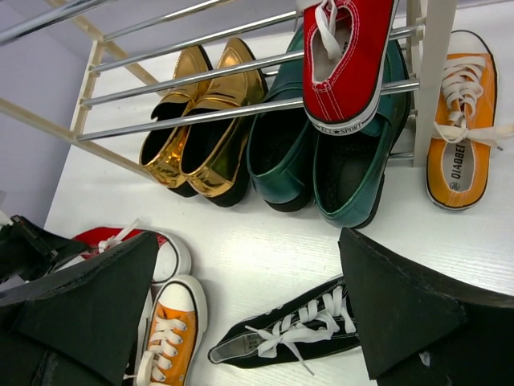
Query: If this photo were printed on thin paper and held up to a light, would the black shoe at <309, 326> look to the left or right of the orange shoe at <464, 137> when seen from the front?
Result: left
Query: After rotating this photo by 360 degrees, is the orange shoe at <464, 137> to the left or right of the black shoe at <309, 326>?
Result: right
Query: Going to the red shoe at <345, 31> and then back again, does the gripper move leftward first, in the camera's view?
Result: no
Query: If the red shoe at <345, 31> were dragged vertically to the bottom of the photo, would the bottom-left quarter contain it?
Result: no
